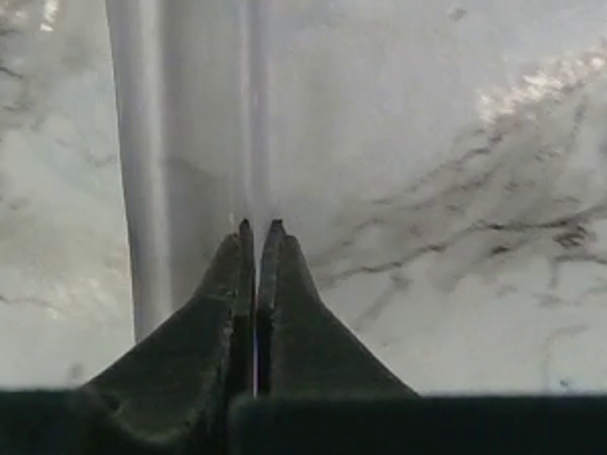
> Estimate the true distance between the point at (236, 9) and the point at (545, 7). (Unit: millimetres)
55 millimetres
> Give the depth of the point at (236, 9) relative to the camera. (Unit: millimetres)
139 millimetres
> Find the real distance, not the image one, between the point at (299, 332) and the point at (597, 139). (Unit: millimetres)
77 millimetres
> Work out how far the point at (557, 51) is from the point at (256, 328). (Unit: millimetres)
76 millimetres
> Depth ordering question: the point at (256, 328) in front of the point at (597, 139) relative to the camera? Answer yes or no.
yes
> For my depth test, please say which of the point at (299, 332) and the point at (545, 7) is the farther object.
the point at (545, 7)
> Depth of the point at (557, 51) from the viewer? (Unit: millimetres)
141 millimetres
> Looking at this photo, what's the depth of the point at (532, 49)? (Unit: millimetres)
141 millimetres
